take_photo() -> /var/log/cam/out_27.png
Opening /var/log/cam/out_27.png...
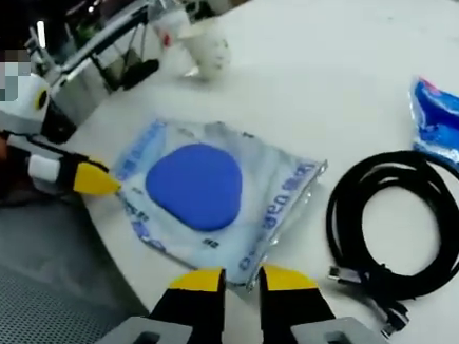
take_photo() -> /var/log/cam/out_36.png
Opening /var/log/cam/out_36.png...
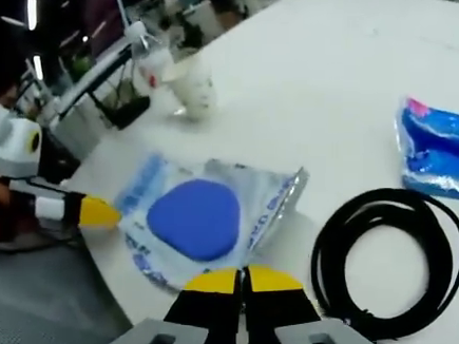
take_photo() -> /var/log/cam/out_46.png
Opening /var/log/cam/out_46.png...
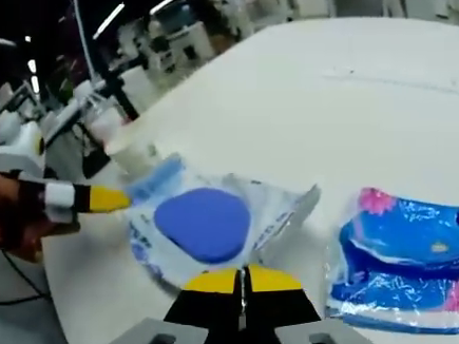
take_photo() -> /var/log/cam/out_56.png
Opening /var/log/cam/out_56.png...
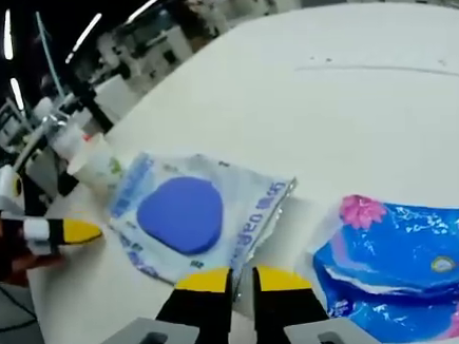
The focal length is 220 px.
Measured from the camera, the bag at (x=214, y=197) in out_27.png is 175 mm away.
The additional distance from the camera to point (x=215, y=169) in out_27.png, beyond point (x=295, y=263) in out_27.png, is 58 mm.
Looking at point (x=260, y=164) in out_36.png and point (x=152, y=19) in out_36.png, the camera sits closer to point (x=260, y=164) in out_36.png.
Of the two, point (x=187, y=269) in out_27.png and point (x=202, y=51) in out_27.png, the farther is point (x=202, y=51) in out_27.png.
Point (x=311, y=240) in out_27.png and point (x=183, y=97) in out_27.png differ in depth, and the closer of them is point (x=311, y=240) in out_27.png.
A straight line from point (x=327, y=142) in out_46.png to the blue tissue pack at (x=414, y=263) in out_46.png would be 166 mm long.
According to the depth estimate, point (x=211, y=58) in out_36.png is 520 mm from the camera.
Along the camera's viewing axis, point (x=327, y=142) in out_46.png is 236 mm out.
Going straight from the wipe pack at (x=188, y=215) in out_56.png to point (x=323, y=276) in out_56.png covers 125 mm.
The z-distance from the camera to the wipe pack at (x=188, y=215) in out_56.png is 192 mm.
